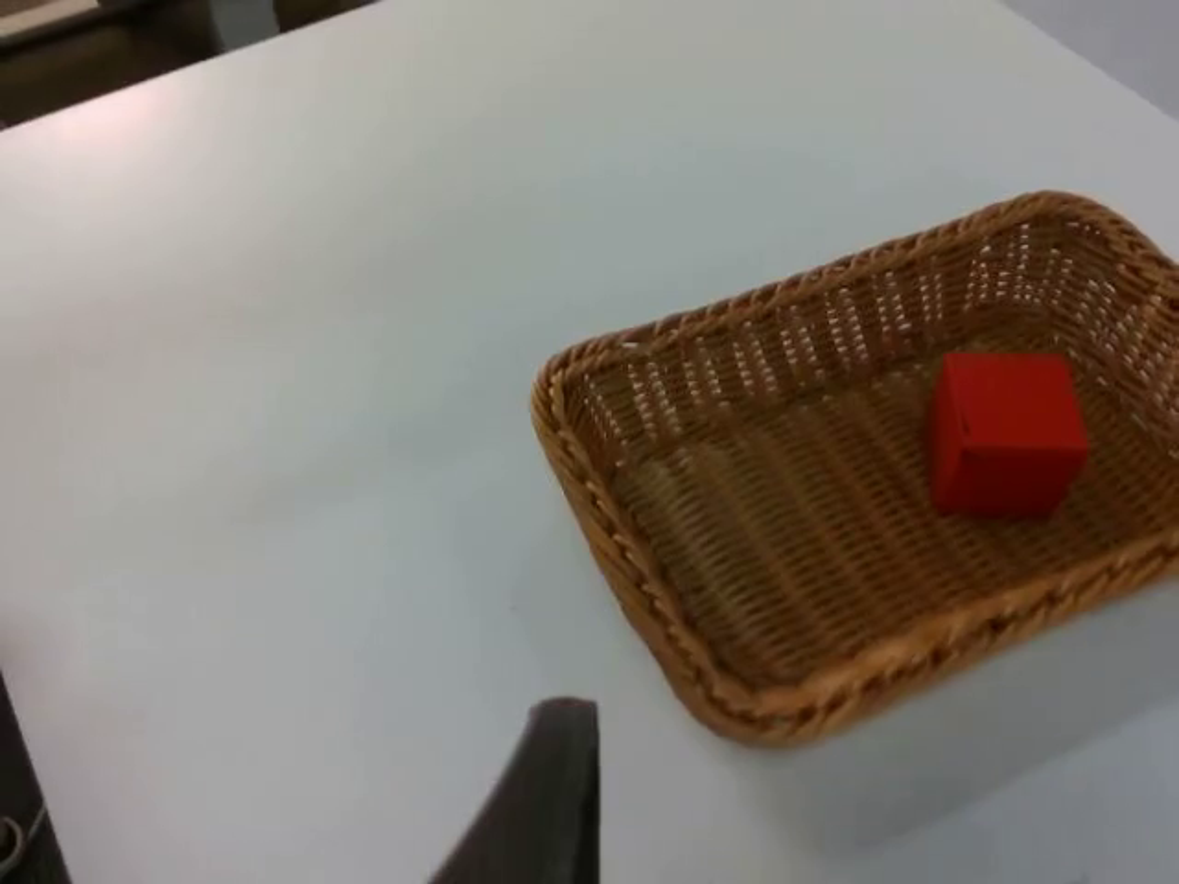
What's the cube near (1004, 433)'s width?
Roughly 6.1 cm

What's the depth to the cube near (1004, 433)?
Roughly 44.2 cm

